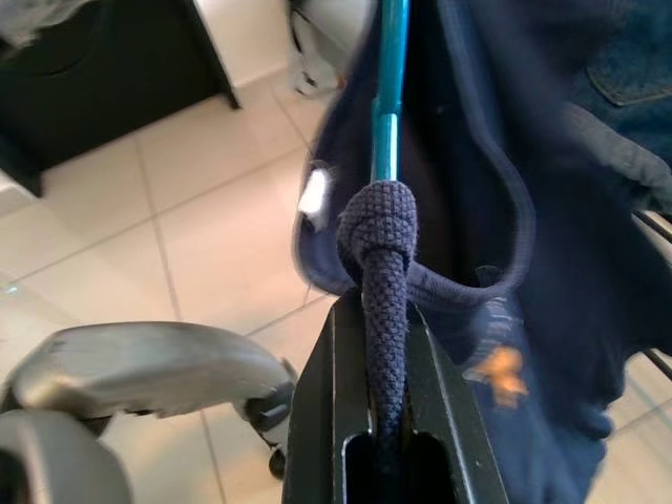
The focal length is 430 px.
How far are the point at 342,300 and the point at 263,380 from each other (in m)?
0.484

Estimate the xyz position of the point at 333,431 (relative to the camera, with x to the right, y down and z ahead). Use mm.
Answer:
(0, 27, 62)

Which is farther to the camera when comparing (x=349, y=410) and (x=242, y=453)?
(x=242, y=453)

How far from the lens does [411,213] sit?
82mm

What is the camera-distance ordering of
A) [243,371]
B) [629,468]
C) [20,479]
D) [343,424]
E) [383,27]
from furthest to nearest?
1. [629,468]
2. [243,371]
3. [20,479]
4. [383,27]
5. [343,424]

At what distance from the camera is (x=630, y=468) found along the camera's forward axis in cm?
70.3

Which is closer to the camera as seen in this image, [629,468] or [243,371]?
[243,371]

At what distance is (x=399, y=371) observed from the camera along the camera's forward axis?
0.070 metres

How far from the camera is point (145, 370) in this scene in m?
0.400

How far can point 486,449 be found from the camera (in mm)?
62

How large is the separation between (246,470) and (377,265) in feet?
2.867

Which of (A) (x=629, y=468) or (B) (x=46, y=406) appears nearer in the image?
(B) (x=46, y=406)

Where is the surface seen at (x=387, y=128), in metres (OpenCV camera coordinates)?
(0.013, -0.031, 0.112)

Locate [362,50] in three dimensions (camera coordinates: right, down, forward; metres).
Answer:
(0.008, -0.061, 0.135)

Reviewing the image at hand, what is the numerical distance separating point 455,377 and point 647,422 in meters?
0.884

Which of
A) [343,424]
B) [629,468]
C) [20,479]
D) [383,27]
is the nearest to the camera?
[343,424]

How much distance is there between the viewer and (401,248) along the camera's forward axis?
0.079 metres

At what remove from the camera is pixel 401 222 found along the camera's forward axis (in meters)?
0.080

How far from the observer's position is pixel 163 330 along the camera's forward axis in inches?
16.93

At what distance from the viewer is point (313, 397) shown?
68 millimetres

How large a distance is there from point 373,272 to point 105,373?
384mm

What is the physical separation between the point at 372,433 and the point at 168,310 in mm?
1203
